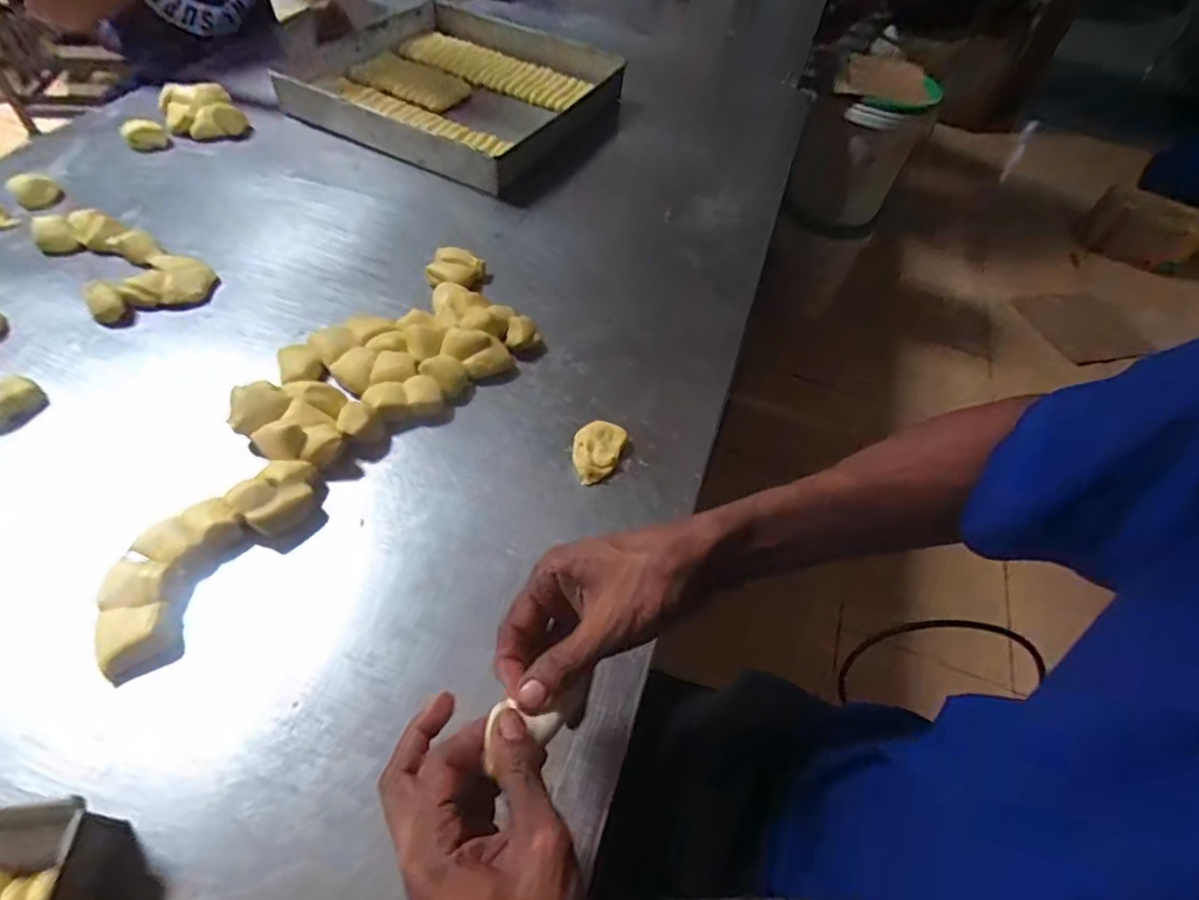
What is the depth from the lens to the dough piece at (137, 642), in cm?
43.3
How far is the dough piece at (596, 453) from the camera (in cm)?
57.3
